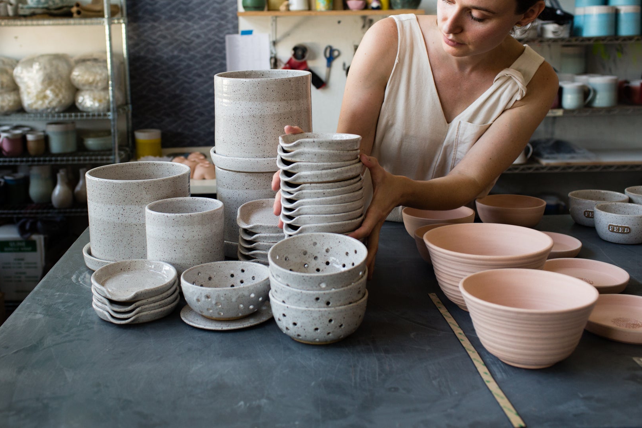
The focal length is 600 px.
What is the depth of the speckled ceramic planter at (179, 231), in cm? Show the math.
Opposite edges: (146, 235), (223, 235)
True size ≈ 16.8 cm
Size in pixels = 223 − 146 = 77 px
Distance = focal length × true size ÷ size in pixels = 600 × 16.8 ÷ 77 = 130.9 cm
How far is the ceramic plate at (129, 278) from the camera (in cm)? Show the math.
Opposite edges: (91, 282), (177, 279)
True size ≈ 18.3 cm
Size in pixels = √((177 − 91)² + (282 − 279)²) = 86 px
Distance = focal length × true size ÷ size in pixels = 600 × 18.3 ÷ 86 = 127.7 cm
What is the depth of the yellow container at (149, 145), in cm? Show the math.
Opposite edges: (140, 129), (140, 158)
True size ≈ 17.7 cm
Size in pixels = 158 − 129 = 29 px
Distance = focal length × true size ÷ size in pixels = 600 × 17.7 ÷ 29 = 366.2 cm
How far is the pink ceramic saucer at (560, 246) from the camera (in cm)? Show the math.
Opposite edges: (543, 232), (581, 249)
True size ≈ 10.5 cm
Size in pixels = √((581 − 543)² + (249 − 232)²) = 42 px
Distance = focal length × true size ÷ size in pixels = 600 × 10.5 ÷ 42 = 150.0 cm
